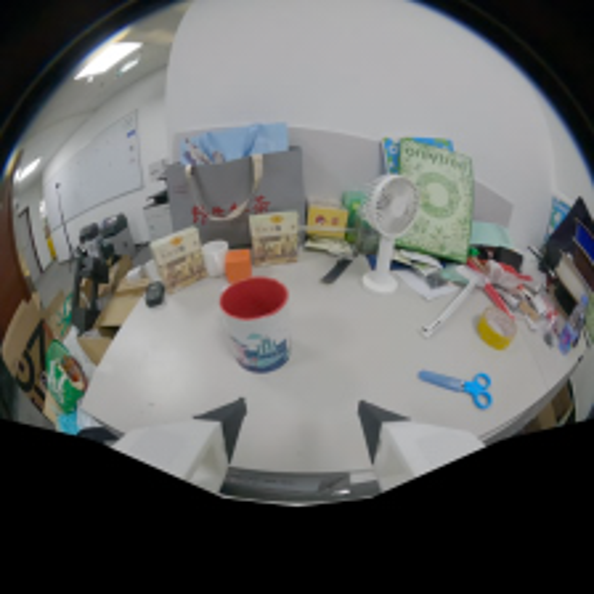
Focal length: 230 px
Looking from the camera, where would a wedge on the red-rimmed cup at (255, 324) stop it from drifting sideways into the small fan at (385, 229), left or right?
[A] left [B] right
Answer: B
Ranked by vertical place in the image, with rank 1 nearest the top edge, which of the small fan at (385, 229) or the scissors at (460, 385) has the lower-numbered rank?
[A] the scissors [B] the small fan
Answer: B
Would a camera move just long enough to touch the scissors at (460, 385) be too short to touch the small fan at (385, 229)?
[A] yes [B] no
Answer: A
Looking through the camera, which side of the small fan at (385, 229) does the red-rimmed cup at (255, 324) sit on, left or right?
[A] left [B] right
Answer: A
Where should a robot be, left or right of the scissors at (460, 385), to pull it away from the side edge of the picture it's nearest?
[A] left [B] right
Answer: A
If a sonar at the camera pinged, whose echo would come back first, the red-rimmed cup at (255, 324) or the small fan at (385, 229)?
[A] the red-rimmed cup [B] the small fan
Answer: A
